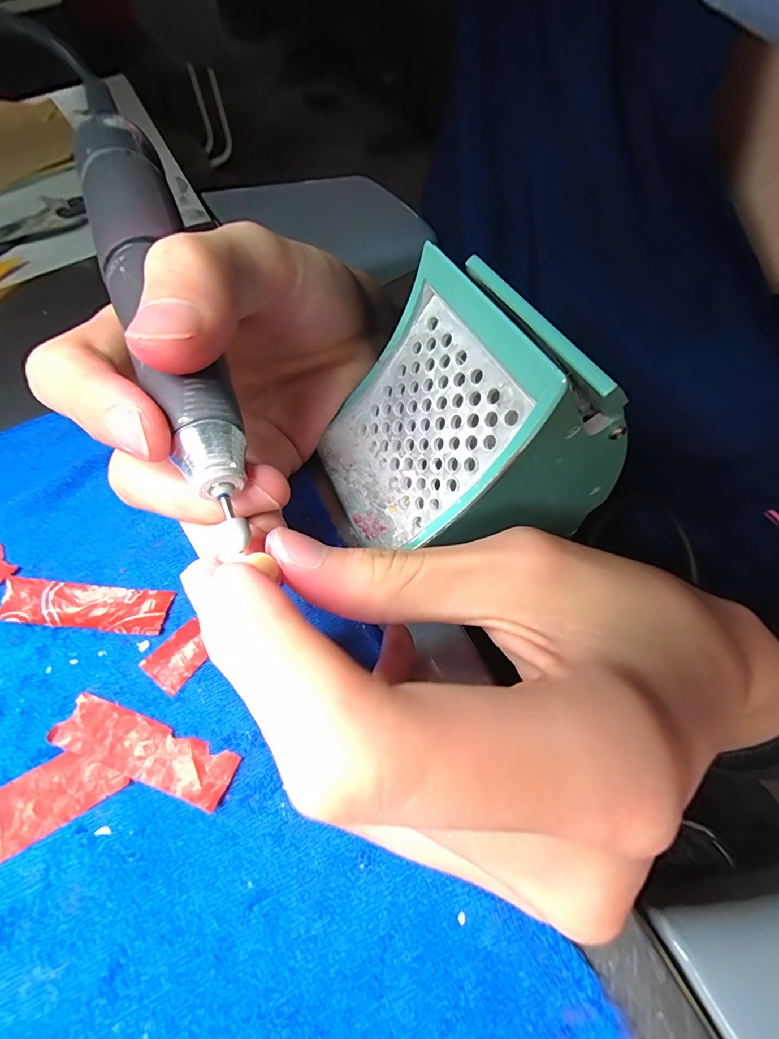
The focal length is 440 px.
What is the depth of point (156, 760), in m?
0.133
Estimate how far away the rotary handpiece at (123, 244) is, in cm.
13.1
